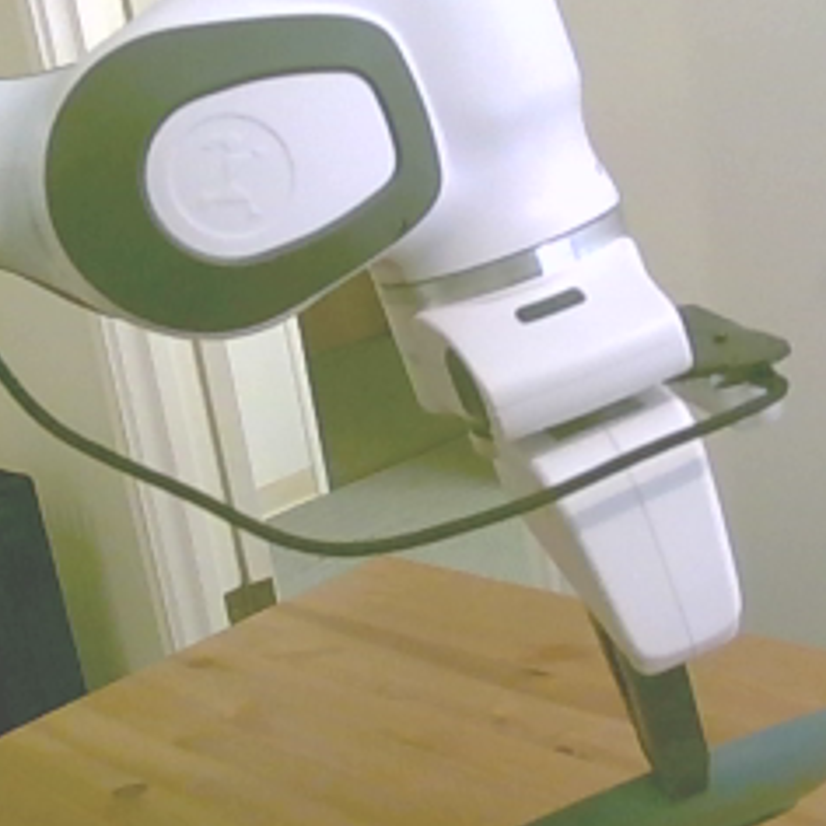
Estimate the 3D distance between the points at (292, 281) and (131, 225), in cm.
4.6
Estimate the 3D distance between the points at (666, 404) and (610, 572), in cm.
5.2
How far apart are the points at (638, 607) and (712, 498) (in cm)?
3.8
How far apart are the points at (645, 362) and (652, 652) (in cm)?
8.7
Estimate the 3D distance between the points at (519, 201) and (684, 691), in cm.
19.4
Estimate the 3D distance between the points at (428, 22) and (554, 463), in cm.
13.6
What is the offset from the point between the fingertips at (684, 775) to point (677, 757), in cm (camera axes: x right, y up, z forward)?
-0.4, 1.0, -1.3
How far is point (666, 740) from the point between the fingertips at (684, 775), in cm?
2.6
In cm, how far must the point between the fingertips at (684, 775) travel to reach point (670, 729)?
3.0
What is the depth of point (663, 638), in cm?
40.2
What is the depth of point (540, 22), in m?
0.42
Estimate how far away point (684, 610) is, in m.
0.40
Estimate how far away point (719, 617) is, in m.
0.41
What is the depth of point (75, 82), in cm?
37.7
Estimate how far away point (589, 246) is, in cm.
43.7
